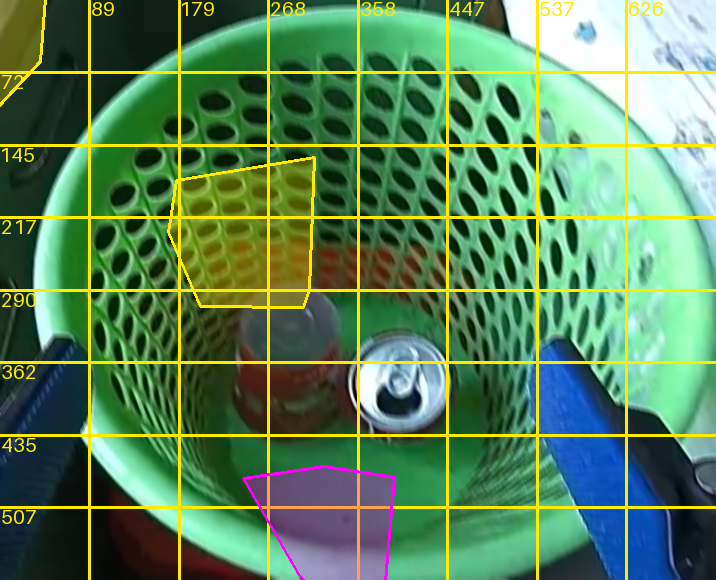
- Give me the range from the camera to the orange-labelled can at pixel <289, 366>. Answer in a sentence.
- In this image, the depth of the orange-labelled can at pixel <289, 366> is roughly 34.3 cm.
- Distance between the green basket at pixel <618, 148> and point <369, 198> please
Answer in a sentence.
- The straight-line distance between the green basket at pixel <618, 148> and point <369, 198> is 16.8 cm.
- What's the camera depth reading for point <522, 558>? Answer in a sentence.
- The camera is separated from point <522, 558> by 17.9 cm.
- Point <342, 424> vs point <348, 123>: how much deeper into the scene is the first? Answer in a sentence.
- The depth gap between point <348, 123> and the farther point <342, 424> is 9.4 cm.
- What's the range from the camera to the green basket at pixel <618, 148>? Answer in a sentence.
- The green basket at pixel <618, 148> has a depth from the camera of 27.6 cm.
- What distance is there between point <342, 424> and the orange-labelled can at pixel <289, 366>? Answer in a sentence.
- The actual distance between point <342, 424> and the orange-labelled can at pixel <289, 366> is close to 11.2 cm.
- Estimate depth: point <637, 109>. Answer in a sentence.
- The z-distance from the camera to point <637, 109> is 31.1 cm.
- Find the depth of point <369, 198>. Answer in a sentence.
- Along the camera's viewing axis, point <369, 198> is 39.7 cm out.
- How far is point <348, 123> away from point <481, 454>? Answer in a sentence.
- The actual distance between point <348, 123> and point <481, 454> is close to 24.3 cm.
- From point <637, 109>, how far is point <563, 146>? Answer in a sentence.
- From point <637, 109> to point <563, 146> it is 5.3 cm.
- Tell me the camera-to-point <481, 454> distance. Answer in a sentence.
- From where the picture was taken, point <481, 454> is about 43.2 cm away.
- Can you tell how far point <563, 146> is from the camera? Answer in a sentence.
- In camera coordinates, point <563, 146> has a depth of 30.6 cm.
